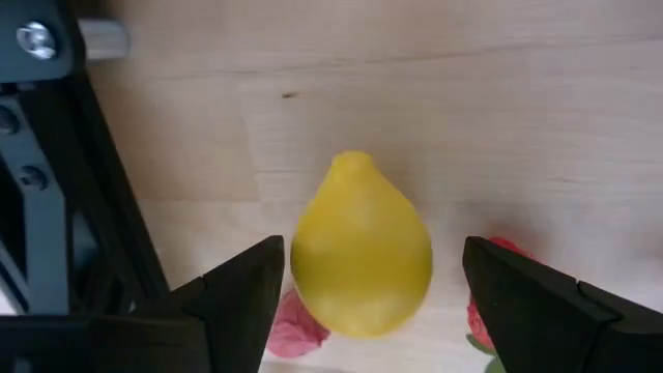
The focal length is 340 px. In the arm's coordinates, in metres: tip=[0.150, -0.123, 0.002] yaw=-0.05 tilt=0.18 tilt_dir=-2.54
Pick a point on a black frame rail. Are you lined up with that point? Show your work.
Black frame rail: pixel (52, 207)
Going straight down, the gripper lands at: (365, 248)
Gap right in the picture ≈ -0.111 m
Gap up in the picture ≈ 0.009 m
Picture right, in the arm's axes = (cos(yaw), sin(yaw)) = (cos(-0.05), sin(-0.05)) = (0.999, -0.050)
Picture up, in the arm's axes = (-sin(yaw), cos(yaw)) = (0.050, 0.999)
Move = gap right × picture right + gap up × picture up = -0.111 × (0.999, -0.050) + 0.009 × (0.050, 0.999) = (-0.110, 0.015) m
Target = tip + move = (0.150, -0.123) + (-0.110, 0.015) = (0.040, -0.108) m
Distance to move = √((-0.110)² + 0.015²) = 0.111 m
Lined up (within 0.02 m)? 0.111 ≥ 0.02, so no
